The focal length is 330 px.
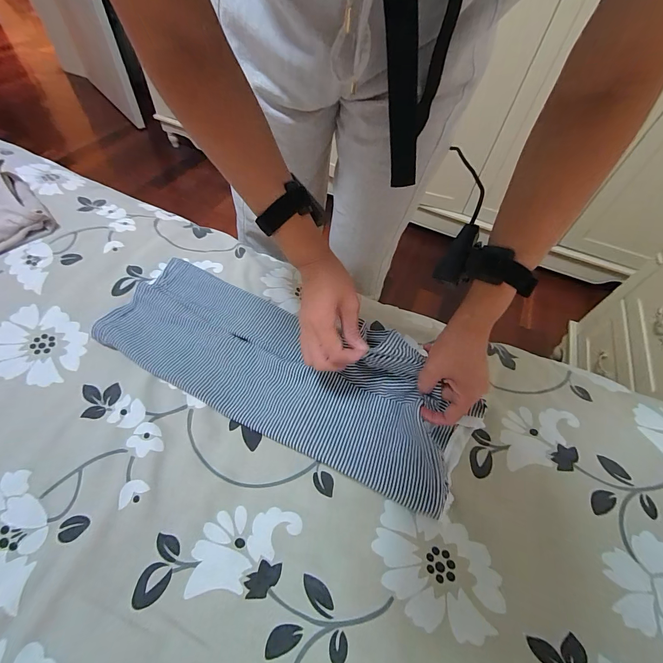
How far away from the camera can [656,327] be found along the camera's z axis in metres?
0.70

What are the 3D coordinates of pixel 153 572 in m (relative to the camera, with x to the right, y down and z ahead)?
(-0.186, 0.253, 0.346)

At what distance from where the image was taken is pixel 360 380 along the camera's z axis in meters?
0.44

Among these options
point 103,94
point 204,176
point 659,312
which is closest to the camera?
point 659,312

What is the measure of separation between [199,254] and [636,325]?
97.2cm

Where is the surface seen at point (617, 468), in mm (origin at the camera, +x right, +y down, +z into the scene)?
(362, 174, 417)

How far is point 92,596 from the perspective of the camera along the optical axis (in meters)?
0.33

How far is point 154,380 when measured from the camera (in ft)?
1.47

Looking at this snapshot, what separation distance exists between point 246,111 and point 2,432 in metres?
0.47

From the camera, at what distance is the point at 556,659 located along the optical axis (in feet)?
1.06

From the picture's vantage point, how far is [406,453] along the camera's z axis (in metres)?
0.40

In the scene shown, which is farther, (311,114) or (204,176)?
(204,176)

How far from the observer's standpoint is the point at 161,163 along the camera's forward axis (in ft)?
5.98

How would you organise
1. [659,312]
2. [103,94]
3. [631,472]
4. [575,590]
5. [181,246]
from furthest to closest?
[103,94] > [659,312] > [181,246] > [631,472] > [575,590]

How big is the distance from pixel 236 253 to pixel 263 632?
533mm

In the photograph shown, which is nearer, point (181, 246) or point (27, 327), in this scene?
point (27, 327)

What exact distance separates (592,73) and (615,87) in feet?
0.07

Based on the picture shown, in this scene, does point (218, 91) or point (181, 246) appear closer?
point (218, 91)

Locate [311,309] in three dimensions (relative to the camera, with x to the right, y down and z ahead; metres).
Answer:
(-0.022, -0.024, 0.359)

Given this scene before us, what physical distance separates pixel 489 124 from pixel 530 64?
16.7 centimetres

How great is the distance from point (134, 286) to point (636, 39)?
63.6 cm

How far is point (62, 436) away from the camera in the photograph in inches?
15.99

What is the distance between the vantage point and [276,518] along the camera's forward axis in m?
0.37
